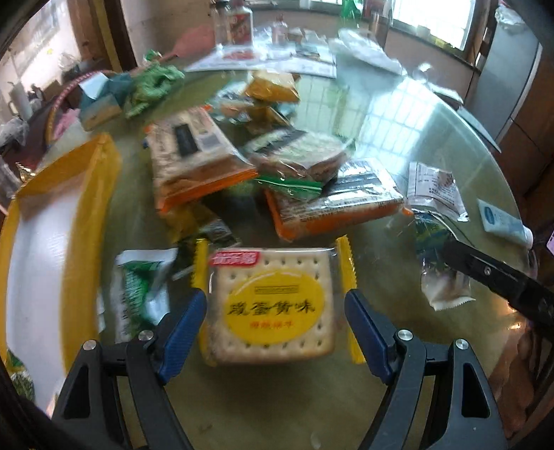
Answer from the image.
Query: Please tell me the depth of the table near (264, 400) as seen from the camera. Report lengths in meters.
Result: Approx. 0.11 m.
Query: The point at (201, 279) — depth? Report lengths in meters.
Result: Approx. 0.11 m.
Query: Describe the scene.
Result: A black two-fingered gripper reaches toward a clear packet of biscuits with yellow edges on a glossy table. Other wrapped snacks are scattered behind it, and a white and yellow tray sits on the left. A person's hand is visible at the right edge.
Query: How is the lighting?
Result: Bright daylight, with reflections on the table.
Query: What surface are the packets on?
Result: A shiny, reflective glass-like tabletop.
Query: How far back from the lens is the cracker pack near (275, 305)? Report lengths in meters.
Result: Approx. 0.11 m.
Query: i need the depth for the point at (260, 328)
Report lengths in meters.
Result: Approx. 0.10 m.
